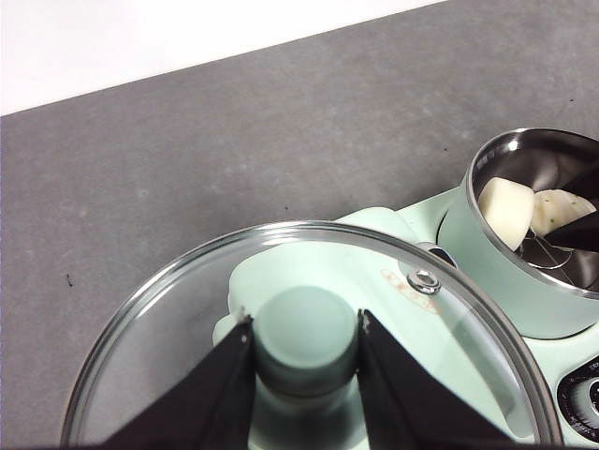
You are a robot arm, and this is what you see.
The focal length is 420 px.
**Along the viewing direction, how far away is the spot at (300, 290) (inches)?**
5

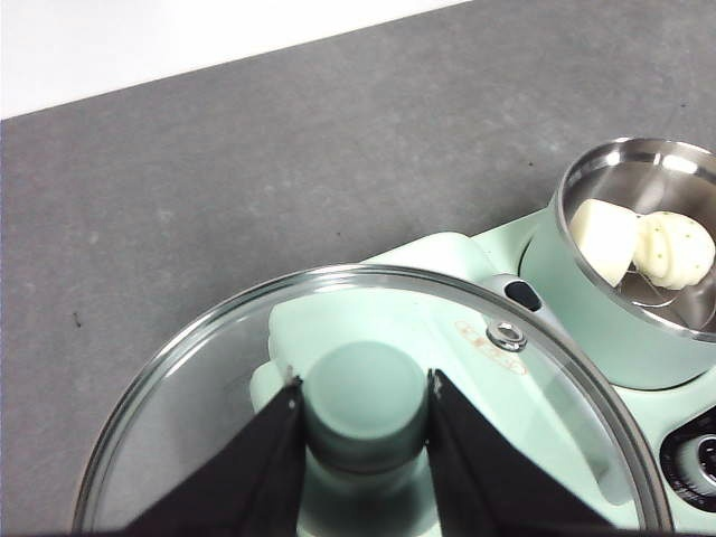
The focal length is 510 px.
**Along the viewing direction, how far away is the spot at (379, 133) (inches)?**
22

